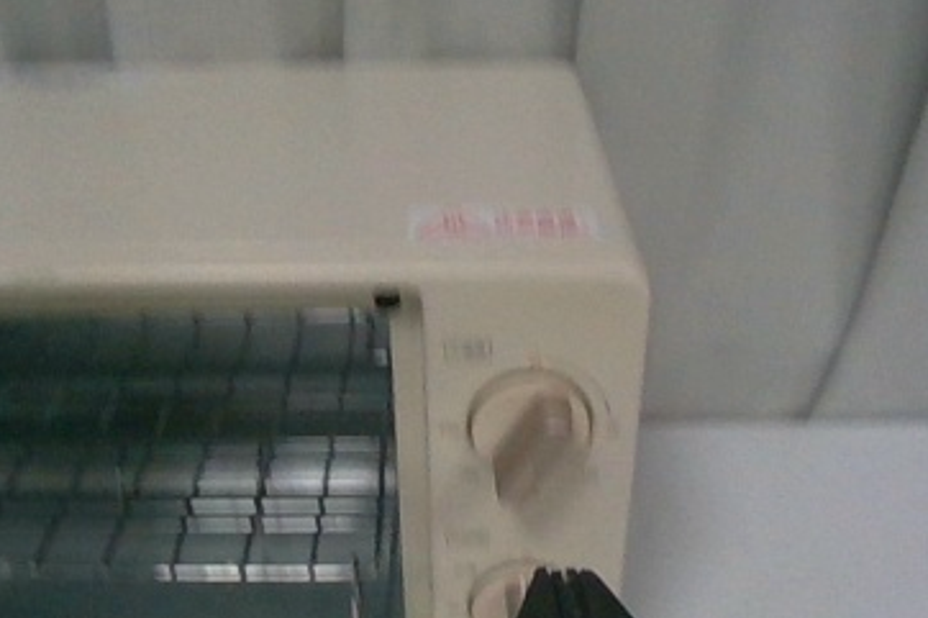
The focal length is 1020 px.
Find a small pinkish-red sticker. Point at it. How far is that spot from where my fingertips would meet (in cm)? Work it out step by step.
Where the fingertips would meet: at (522, 590), depth: about 10.0 cm
Small pinkish-red sticker: at (437, 221), depth: about 29.8 cm
Forward = object depth - fingertip depth = 29.8 - 10.0 = 19.8 cm
Right of the fingertips: about -0.9 cm
Down from the fingertips: about -6.3 cm
Total distance = sqrt(forward^2 + right^2 + down^2) = sqrt(19.8^2 + (-0.9)^2 + (-6.3)^2) = 20.8 cm
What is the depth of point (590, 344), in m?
0.280
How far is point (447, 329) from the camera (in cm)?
27.9
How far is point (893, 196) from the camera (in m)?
0.474
